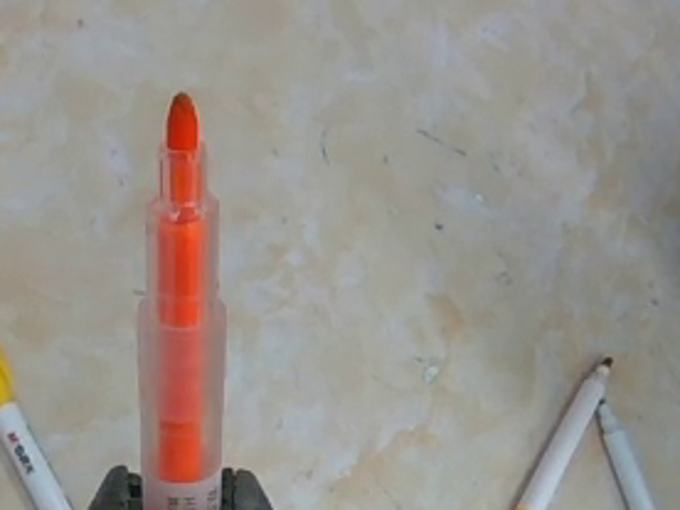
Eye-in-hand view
In this photo, does the spot at x=622, y=417 lie less than 1 meter from the point the shot was taken from?
=> yes
Say how far the spot at x=624, y=75 is from the spot at x=43, y=356.
=> 0.309 meters
What's the camera depth reading for the spot at x=43, y=356?
=> 0.323 meters
Let me check the distance from the spot at x=437, y=55 to the spot at x=622, y=417.
=> 0.175 meters
Check which of the spot at x=429, y=232 and the spot at x=3, y=466 is farther from the camera.
=> the spot at x=429, y=232
Give the depth of the spot at x=624, y=75 relative to the camera.
=> 0.490 meters
